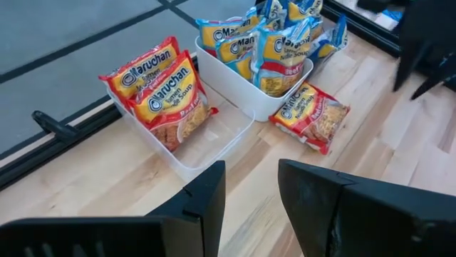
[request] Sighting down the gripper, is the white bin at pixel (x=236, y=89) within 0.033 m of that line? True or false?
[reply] true
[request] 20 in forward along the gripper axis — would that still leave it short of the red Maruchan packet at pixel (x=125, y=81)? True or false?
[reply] false
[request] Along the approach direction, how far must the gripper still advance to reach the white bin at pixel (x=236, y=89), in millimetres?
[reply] 308 mm
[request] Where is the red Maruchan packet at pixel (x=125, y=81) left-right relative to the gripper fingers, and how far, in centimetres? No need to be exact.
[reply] left: 16 cm
